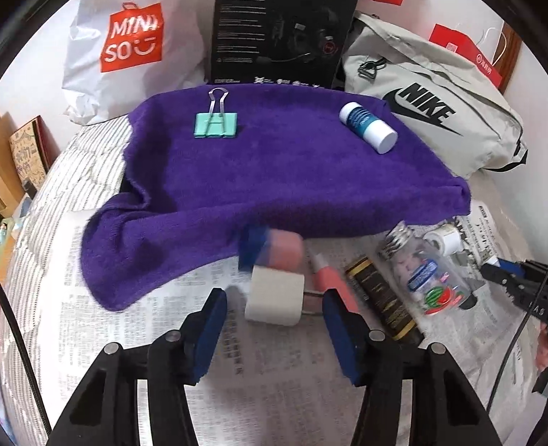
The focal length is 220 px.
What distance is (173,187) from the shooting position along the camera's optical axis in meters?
0.164

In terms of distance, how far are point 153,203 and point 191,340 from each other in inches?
4.12

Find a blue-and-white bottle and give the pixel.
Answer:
[367, 127]

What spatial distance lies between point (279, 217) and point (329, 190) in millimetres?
75

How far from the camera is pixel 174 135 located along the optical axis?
0.206m

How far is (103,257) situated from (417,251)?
0.645ft

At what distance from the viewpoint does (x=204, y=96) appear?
8.95 inches

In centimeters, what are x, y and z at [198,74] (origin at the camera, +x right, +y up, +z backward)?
(-11.9, 23.9, -27.7)

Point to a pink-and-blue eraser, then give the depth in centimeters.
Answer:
(274, 247), 11.5 centimeters

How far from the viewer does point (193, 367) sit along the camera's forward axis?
6.0 centimetres

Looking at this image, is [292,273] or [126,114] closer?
[292,273]

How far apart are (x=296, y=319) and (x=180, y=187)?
13.2 cm

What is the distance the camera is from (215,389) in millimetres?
91

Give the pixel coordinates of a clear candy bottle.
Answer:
(424,275)

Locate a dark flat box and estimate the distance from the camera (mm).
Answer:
(381, 300), 127 mm

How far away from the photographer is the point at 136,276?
0.107 metres

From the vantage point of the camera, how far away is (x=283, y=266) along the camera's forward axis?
0.118 meters

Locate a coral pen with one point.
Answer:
(330, 281)

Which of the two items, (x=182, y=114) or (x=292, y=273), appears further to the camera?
(x=182, y=114)

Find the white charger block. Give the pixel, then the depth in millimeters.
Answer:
(276,299), 106 millimeters

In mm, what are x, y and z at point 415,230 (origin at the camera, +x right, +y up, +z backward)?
(137, -5, -181)

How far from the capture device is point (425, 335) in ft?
0.398
